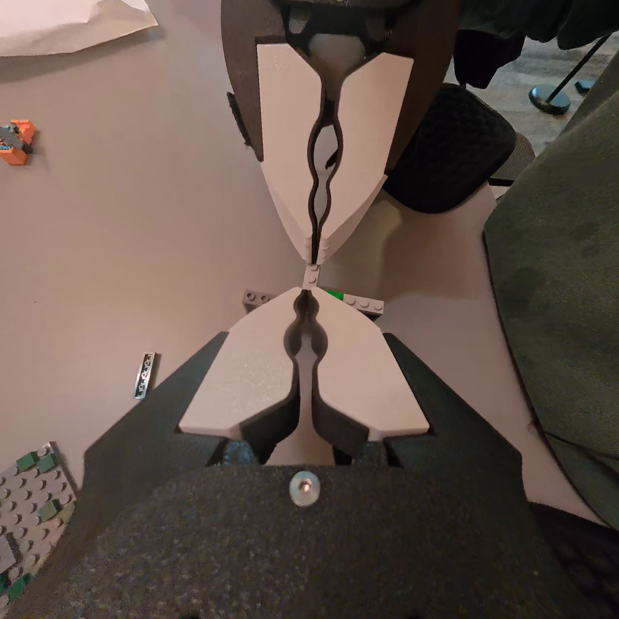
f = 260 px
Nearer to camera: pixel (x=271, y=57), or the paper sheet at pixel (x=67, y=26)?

pixel (x=271, y=57)

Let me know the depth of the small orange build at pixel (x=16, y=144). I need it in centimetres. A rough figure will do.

22

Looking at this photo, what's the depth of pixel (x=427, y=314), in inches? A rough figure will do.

9

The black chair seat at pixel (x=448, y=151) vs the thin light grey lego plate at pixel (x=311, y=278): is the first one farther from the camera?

yep

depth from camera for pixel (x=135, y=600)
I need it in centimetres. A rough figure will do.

4

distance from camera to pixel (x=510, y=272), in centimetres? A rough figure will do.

22

